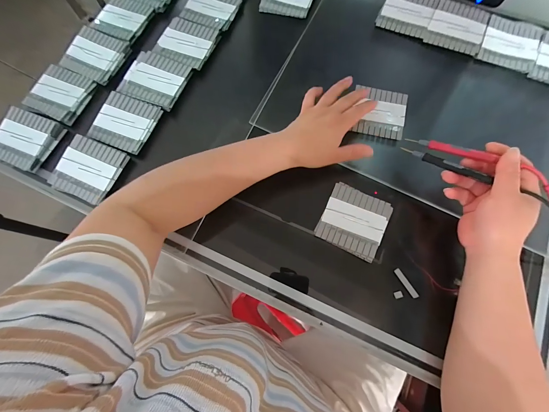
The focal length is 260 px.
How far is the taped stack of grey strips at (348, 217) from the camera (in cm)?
33.7
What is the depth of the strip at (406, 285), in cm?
31.6
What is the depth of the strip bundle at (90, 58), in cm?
40.0
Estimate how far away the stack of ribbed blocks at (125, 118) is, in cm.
37.2
